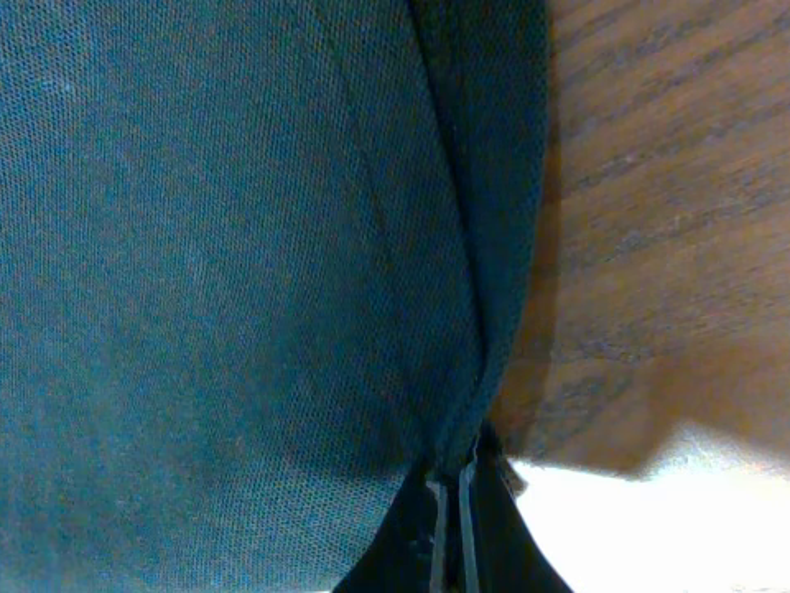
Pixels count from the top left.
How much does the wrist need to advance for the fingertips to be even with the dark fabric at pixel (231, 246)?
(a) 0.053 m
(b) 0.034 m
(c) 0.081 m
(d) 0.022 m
(d) 0.022 m
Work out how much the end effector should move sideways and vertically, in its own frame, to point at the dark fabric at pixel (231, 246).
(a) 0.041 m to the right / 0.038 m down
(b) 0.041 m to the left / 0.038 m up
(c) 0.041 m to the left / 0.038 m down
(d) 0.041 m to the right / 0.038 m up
(b) 0.041 m to the left / 0.038 m up
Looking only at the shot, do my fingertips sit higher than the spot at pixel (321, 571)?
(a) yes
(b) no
(a) yes
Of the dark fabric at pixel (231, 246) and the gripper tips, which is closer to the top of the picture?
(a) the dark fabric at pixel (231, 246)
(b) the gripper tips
(a) the dark fabric at pixel (231, 246)
